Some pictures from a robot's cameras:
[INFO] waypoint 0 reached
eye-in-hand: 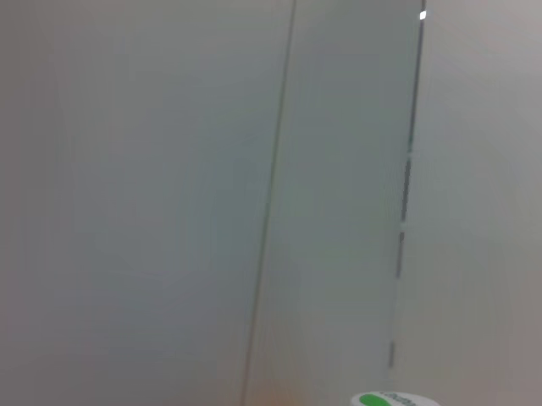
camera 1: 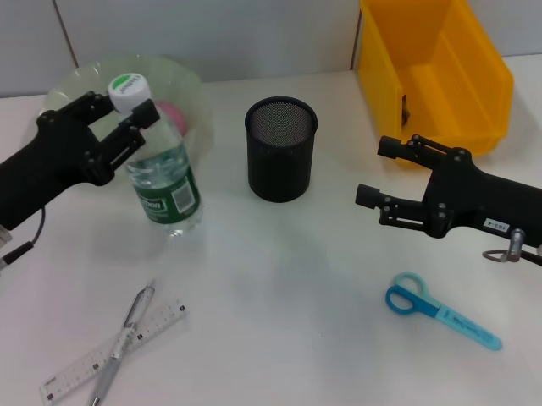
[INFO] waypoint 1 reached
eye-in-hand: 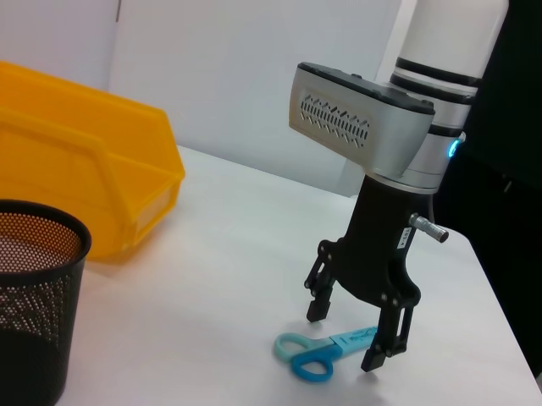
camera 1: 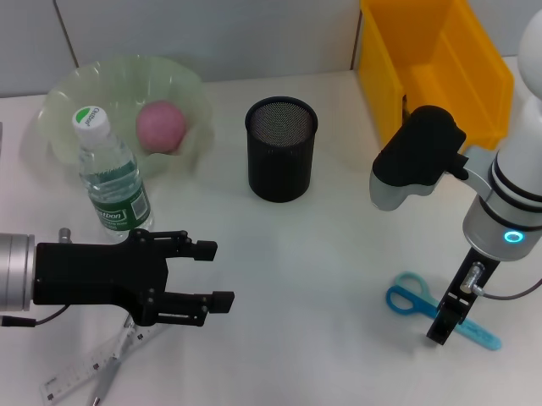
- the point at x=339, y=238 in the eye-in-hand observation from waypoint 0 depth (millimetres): 759
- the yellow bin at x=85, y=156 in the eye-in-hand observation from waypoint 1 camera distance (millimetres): 405
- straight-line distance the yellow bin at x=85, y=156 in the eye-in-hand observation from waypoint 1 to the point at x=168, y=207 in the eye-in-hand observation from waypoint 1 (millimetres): 133
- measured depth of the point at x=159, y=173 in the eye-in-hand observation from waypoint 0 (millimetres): 467
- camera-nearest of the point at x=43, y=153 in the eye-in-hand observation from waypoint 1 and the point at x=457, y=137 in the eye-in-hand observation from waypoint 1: point at x=457, y=137 in the eye-in-hand observation from waypoint 1
